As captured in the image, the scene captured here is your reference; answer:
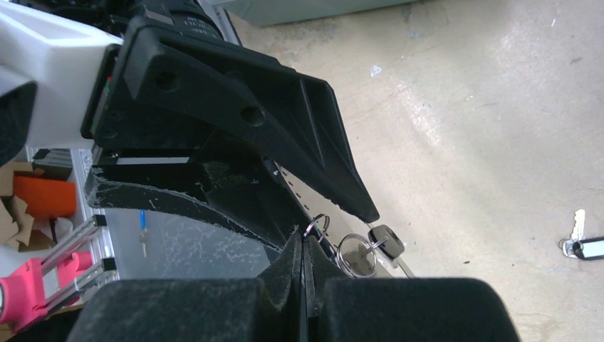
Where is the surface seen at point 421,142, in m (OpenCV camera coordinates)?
(0.154, -0.044, 0.419)

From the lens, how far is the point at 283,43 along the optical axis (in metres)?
0.543

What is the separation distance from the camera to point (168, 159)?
157mm

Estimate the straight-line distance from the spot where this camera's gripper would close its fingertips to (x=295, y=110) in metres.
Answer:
0.059

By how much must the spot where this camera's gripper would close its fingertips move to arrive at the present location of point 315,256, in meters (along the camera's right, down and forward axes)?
(0.004, 0.001, -0.044)

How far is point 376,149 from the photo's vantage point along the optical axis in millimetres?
448

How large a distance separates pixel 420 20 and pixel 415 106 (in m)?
0.124

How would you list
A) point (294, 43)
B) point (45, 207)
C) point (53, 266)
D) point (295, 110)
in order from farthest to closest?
point (45, 207), point (53, 266), point (294, 43), point (295, 110)

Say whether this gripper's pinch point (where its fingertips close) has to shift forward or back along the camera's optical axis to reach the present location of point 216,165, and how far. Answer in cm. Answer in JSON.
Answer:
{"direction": "forward", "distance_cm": 2.5}

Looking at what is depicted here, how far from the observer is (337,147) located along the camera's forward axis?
0.544 feet

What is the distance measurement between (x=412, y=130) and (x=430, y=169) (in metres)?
0.059

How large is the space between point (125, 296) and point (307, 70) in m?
0.519

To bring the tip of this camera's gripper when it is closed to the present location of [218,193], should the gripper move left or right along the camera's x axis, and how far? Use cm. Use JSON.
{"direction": "left", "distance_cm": 4.5}

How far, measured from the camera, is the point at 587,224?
0.330m

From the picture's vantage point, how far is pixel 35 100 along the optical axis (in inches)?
4.29

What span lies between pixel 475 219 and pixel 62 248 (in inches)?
36.32

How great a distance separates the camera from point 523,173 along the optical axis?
0.362 m

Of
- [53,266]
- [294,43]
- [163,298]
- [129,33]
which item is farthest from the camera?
[53,266]

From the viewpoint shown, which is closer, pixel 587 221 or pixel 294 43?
pixel 587 221

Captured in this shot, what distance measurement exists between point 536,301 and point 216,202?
0.379 meters

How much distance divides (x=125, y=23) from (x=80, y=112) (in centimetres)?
5.7

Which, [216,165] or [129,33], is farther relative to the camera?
[216,165]

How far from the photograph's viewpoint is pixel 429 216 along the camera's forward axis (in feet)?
1.331

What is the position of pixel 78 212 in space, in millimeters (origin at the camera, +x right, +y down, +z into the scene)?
(-1722, 281, 2299)

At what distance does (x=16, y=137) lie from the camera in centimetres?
11.2

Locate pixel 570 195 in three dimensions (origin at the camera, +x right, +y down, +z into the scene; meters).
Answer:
(0.292, 0.023, 0.339)

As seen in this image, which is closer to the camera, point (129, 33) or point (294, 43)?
point (129, 33)
